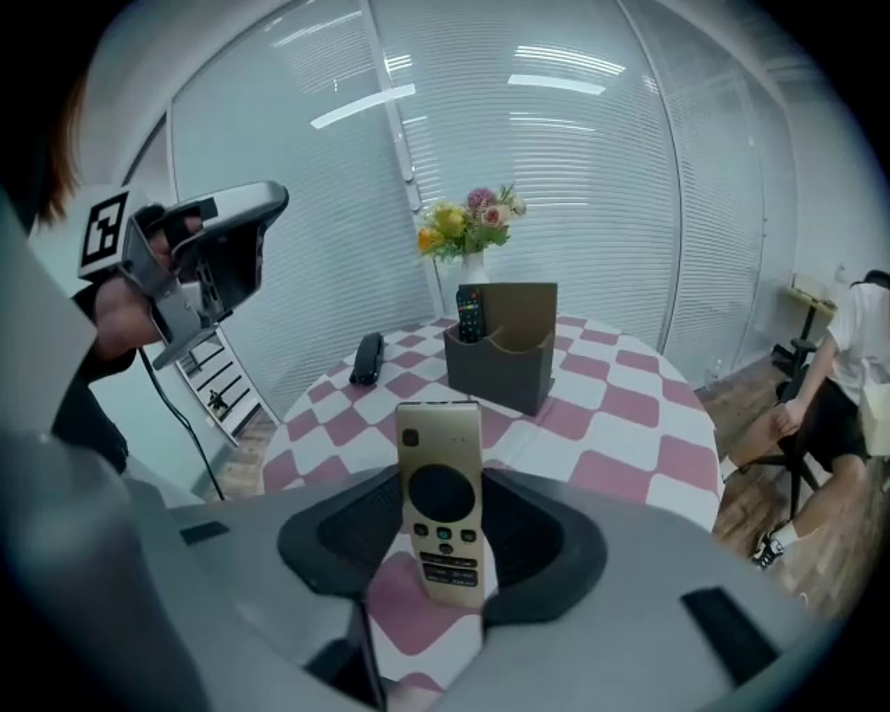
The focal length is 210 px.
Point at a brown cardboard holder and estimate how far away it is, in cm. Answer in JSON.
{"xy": [505, 369], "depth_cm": 27.5}
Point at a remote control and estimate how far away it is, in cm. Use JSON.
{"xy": [440, 435], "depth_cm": 9.3}
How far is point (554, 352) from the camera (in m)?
0.397
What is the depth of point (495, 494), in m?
0.081
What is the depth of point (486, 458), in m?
0.235
